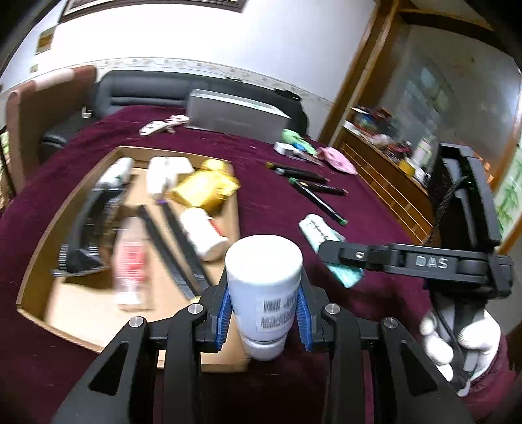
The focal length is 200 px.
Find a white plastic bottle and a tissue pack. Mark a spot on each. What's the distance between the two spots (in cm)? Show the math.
White plastic bottle: at (266, 284), depth ≈ 8.0 cm
Tissue pack: at (321, 233), depth ≈ 17.9 cm
Offset across the image ≈ 5.6 cm
Depth offset = 17.9 - 8.0 = 9.9 cm
Distance = √(offset across the image² + depth offset²) = √(5.6² + 9.9²) = 11.4 cm
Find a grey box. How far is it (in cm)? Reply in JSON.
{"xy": [233, 113], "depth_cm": 48.1}
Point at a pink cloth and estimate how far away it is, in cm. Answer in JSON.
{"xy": [336, 160], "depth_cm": 60.1}
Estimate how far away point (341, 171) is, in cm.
63.4
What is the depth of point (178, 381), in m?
0.040
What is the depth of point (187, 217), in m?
0.208
